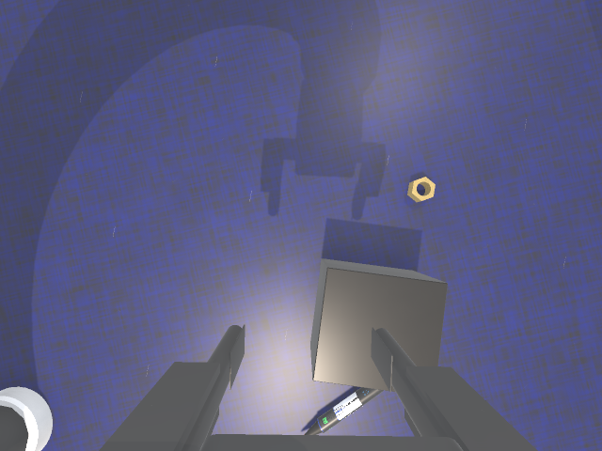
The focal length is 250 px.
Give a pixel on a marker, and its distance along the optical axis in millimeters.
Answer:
(342, 410), 293 millimeters

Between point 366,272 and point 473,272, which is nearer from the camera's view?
point 366,272

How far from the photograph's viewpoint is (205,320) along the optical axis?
0.311 metres

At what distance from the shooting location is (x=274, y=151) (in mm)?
314

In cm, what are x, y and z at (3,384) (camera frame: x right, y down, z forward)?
(-36.8, 19.7, 31.1)

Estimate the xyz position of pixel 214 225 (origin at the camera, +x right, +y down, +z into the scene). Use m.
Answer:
(-0.107, -0.001, 0.313)

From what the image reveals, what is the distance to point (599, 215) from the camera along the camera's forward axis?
12.18 inches

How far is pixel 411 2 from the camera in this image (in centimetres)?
31.7

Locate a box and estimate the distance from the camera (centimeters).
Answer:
[377, 308], 23.3 centimeters

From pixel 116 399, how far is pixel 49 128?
0.350m

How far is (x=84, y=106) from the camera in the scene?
1.041ft

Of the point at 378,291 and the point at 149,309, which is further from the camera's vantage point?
the point at 149,309

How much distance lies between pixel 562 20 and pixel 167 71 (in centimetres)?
50.0

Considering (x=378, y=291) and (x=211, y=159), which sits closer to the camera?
(x=378, y=291)

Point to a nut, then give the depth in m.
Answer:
(427,186), 0.304 m

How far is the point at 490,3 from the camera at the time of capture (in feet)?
1.037

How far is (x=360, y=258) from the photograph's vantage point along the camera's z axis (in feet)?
1.019

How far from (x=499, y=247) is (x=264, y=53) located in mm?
380

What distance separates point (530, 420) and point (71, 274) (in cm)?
59.0

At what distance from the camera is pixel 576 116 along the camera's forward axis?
1.024 feet
